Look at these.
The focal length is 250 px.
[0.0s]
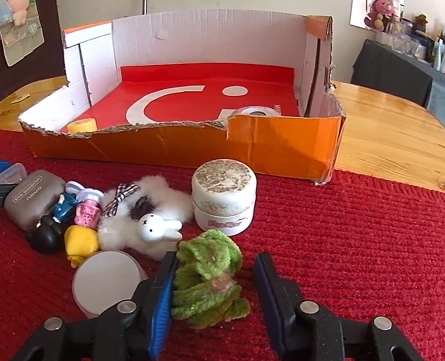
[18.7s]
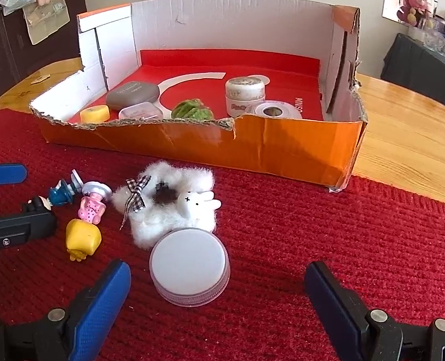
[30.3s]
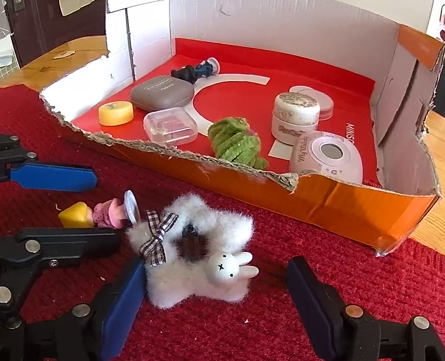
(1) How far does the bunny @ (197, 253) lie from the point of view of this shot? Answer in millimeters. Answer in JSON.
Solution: {"answer_mm": 111}
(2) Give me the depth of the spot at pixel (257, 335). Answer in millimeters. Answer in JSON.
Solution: {"answer_mm": 95}
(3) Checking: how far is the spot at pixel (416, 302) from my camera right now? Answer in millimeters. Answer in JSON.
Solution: {"answer_mm": 99}
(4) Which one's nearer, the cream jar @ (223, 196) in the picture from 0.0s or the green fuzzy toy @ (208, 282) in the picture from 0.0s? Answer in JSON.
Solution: {"answer": "green fuzzy toy"}
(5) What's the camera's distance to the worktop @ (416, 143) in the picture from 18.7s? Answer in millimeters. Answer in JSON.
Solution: {"answer_mm": 213}
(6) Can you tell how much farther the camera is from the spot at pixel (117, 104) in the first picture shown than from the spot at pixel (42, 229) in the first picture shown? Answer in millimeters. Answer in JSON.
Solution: {"answer_mm": 168}
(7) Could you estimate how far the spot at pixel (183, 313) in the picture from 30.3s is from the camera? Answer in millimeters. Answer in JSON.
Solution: {"answer_mm": 101}
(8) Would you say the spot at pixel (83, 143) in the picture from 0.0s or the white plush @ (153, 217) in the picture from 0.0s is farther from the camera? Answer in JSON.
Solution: {"answer": "spot at pixel (83, 143) in the picture from 0.0s"}
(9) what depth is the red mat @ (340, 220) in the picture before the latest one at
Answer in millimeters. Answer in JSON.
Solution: {"answer_mm": 138}
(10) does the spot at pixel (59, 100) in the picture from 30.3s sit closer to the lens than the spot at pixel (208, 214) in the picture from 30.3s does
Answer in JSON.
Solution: {"answer": false}
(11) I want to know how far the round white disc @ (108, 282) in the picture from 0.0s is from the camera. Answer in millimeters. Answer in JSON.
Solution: {"answer_mm": 102}
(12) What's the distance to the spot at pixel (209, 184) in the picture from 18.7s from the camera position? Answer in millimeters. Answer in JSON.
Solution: {"answer_mm": 151}
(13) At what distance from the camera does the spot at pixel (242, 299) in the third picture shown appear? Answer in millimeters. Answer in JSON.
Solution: {"answer_mm": 106}
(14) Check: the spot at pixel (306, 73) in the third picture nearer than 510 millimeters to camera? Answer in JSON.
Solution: {"answer": true}
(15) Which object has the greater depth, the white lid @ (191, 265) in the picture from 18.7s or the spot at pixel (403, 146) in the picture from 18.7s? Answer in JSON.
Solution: {"answer": "spot at pixel (403, 146) in the picture from 18.7s"}
